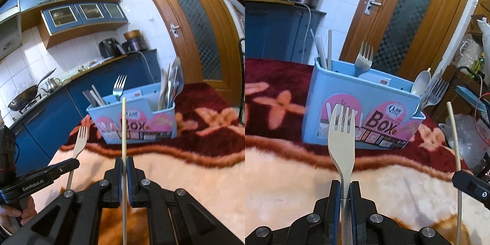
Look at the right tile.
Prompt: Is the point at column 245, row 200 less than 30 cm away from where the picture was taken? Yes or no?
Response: Yes

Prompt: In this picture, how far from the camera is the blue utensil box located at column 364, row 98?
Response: 20.1 cm

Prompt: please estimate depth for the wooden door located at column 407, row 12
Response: 116.8 cm

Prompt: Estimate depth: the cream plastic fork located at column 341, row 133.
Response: 13.9 cm

